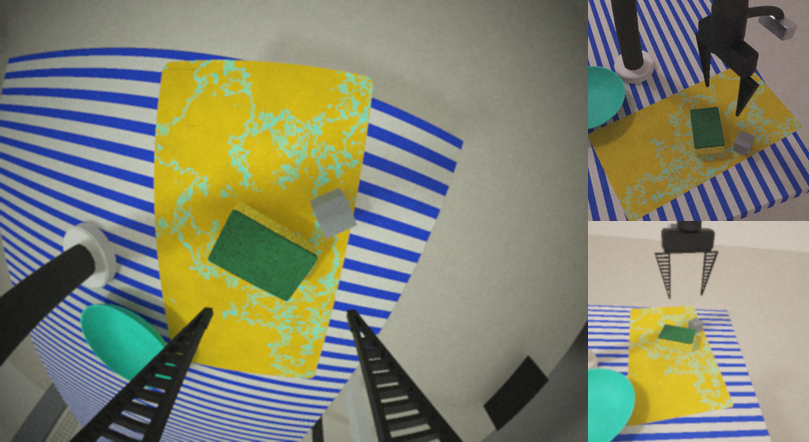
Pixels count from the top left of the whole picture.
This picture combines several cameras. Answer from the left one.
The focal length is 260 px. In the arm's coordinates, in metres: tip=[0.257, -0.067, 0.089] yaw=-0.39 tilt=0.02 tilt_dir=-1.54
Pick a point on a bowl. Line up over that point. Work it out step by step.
Bowl: pixel (120, 339)
Spot straight below the gripper: (284, 245)
Error right in the picture ≈ -0.270 m
Error up in the picture ≈ -0.184 m
Picture right, in the arm's axes = (cos(yaw), sin(yaw)) = (cos(-0.39), sin(-0.39)) = (0.925, -0.380)
Picture up, in the arm's axes = (-sin(yaw), cos(yaw)) = (0.380, 0.925)
Move = error right × picture right + error up × picture up = -0.270 × (0.925, -0.380) + (-0.184) × (0.380, 0.925) = (-0.320, -0.068) m
Goal = tip + move = (0.257, -0.067) + (-0.320, -0.068) = (-0.063, -0.135) m
Distance to move = √((-0.320)² + (-0.068)²) = 0.327 m
Lined up before moving (within 0.02 m)? 0.327 ≥ 0.02, so no
